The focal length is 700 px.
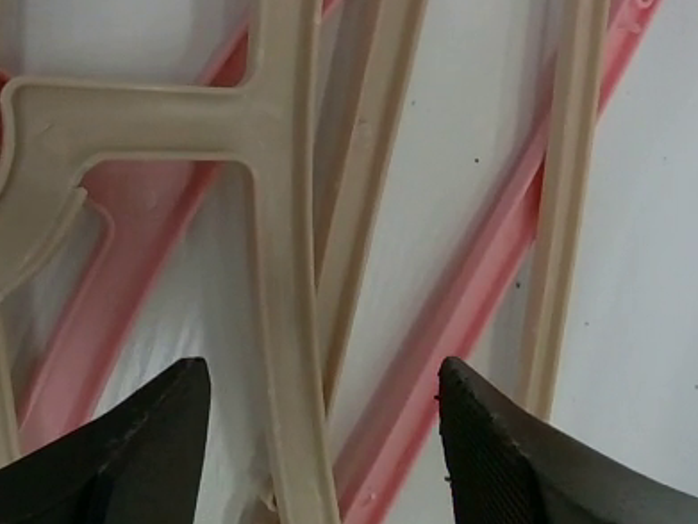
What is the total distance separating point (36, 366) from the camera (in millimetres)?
156

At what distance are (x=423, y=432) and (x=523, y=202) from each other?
0.256ft

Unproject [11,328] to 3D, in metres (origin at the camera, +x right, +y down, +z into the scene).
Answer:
(-0.076, 0.015, 0.152)

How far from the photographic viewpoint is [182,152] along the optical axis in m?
0.150

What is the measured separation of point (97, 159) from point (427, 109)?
0.099m

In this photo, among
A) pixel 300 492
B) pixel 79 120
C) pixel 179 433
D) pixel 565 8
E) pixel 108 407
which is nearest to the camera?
pixel 179 433

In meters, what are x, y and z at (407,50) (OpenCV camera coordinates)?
(0.015, -0.054, 0.182)

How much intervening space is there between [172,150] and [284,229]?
1.44 inches

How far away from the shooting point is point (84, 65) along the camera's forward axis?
0.491ft

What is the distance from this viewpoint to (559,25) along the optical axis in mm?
221

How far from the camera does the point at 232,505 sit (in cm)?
19.1

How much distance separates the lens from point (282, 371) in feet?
0.585

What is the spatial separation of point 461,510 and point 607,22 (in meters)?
0.170

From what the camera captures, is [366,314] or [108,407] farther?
[366,314]

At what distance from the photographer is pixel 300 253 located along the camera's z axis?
0.176 m

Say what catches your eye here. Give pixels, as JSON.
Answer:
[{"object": "pink hanger", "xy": [518, 250]}]

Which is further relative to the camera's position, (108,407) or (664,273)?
(664,273)

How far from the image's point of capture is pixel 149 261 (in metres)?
0.164
